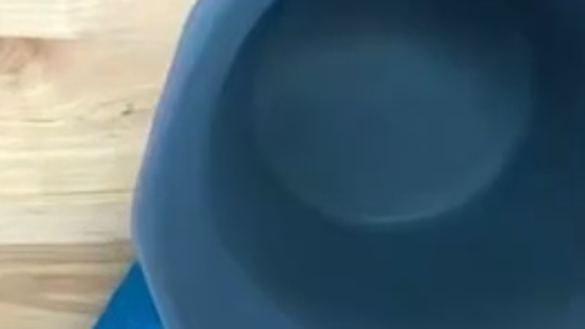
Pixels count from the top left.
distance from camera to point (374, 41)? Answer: 0.168 meters
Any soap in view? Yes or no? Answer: No
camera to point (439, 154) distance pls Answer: 0.176 meters
